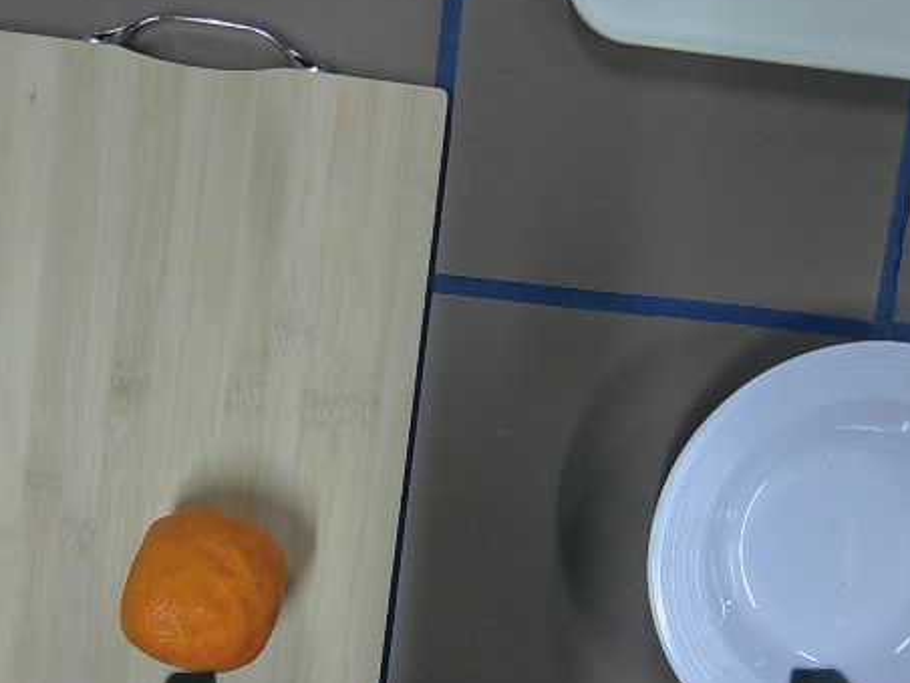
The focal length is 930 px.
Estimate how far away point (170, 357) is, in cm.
46.7
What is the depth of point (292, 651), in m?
0.488
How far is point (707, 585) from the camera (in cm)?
47.9
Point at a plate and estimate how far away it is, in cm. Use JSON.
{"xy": [850, 555], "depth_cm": 50.0}
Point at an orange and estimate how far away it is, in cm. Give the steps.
Pixel: (204, 591)
Opposite edges: (134, 563), (276, 620)
Size in the image = √((276 - 134)² + (620 - 563)²) = 153 px
Real size ≈ 6.9 cm
Depth = focal length × real size / size in the image = 930 × 6.9 / 153 = 41.9 cm
